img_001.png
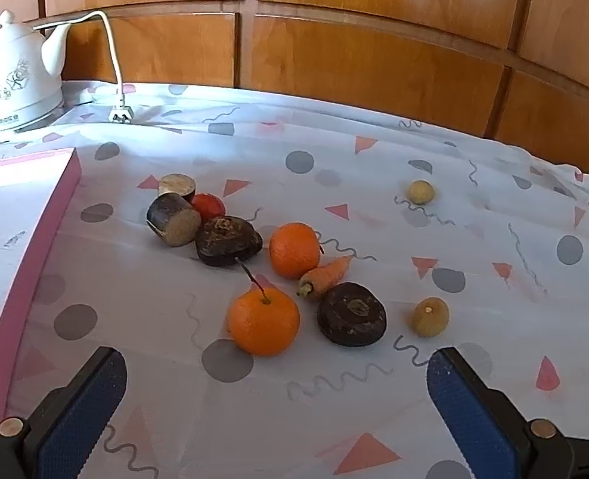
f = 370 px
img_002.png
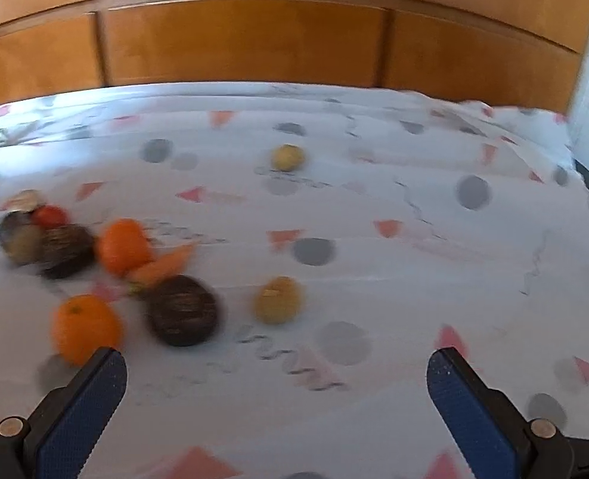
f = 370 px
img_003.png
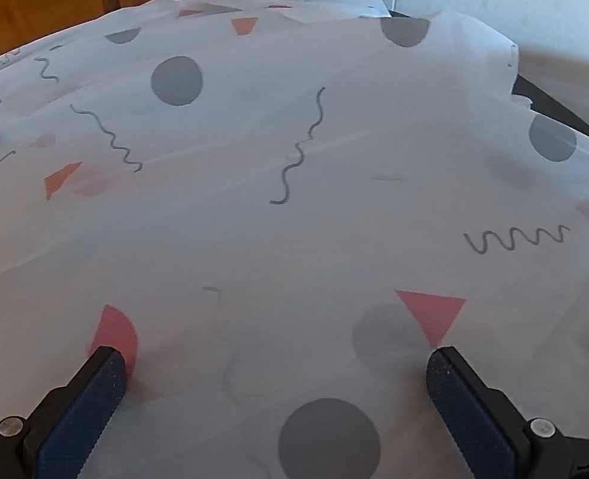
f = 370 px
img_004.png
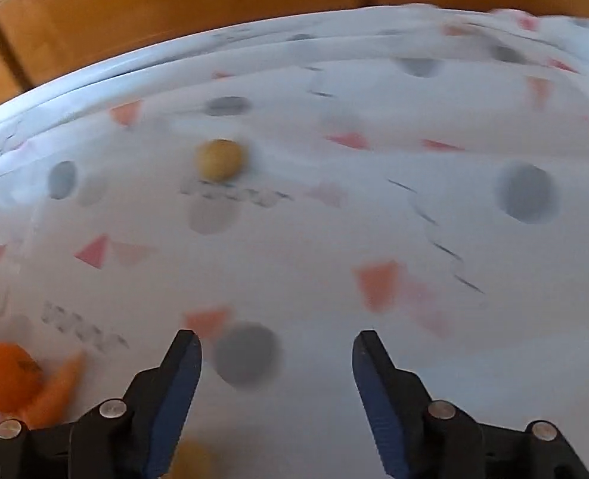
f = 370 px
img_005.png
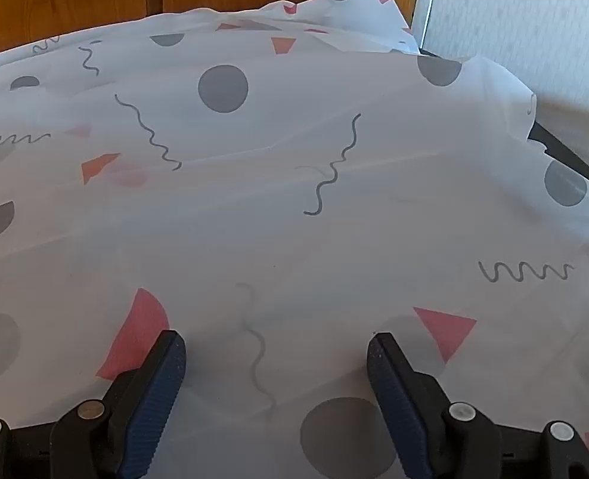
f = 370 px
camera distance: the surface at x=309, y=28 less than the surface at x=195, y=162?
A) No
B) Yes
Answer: A) No
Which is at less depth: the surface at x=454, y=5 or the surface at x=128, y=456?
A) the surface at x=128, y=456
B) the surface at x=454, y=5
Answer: A) the surface at x=128, y=456
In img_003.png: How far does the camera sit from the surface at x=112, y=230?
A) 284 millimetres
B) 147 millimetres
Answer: B) 147 millimetres
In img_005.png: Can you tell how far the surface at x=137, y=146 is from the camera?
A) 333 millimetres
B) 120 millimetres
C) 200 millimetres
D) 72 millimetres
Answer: C) 200 millimetres
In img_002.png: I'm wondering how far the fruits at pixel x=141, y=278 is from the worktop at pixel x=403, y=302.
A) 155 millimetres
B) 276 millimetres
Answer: A) 155 millimetres
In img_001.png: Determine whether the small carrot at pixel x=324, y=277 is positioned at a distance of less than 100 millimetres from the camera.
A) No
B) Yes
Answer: A) No
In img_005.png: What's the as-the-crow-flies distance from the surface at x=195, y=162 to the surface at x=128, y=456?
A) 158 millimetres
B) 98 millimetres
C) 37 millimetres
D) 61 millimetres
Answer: A) 158 millimetres
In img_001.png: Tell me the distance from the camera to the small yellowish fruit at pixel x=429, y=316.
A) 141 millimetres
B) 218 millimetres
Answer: B) 218 millimetres
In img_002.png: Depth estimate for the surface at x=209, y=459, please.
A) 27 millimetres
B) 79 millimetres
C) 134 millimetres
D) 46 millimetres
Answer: C) 134 millimetres
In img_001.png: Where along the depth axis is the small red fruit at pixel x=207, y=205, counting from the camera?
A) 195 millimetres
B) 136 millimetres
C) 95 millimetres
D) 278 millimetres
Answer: D) 278 millimetres
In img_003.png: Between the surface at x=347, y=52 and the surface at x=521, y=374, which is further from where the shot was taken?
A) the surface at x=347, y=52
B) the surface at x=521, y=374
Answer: A) the surface at x=347, y=52
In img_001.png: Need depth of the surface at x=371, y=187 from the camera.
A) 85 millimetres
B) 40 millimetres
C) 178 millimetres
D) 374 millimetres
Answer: D) 374 millimetres
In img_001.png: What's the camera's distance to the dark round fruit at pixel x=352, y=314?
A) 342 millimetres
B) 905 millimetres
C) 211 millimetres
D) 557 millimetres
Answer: C) 211 millimetres
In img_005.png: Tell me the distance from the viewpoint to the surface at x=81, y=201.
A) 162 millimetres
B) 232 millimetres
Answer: A) 162 millimetres
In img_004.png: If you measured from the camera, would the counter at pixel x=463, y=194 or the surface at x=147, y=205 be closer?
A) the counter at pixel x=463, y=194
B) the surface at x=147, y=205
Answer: A) the counter at pixel x=463, y=194
